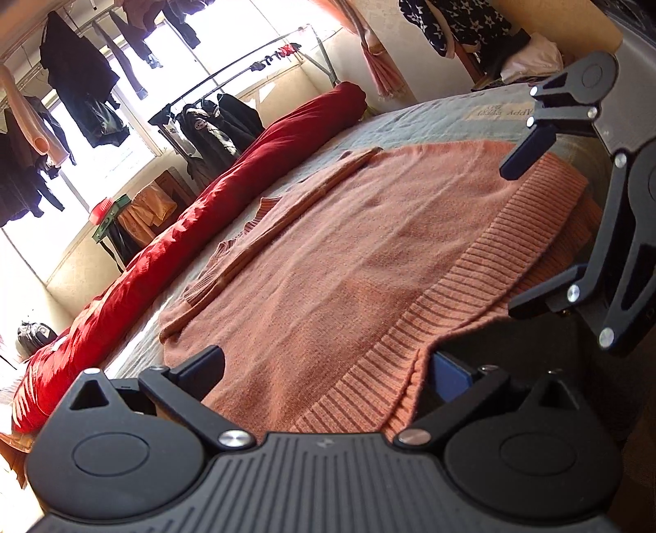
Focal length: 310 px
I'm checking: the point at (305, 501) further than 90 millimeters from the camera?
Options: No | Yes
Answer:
No
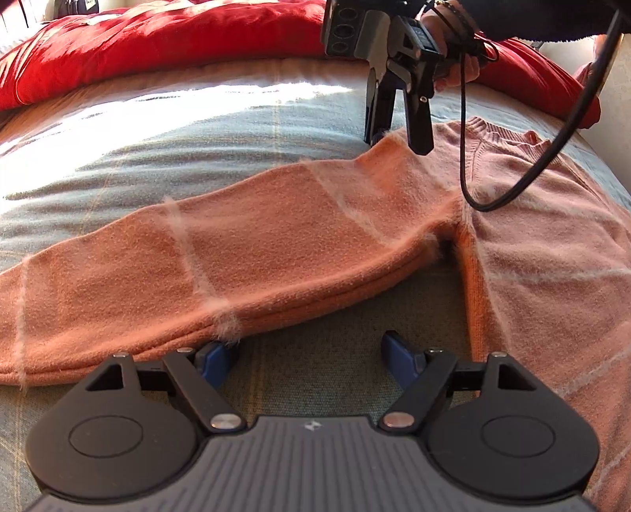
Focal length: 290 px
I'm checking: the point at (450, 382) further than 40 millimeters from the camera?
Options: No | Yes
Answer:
Yes
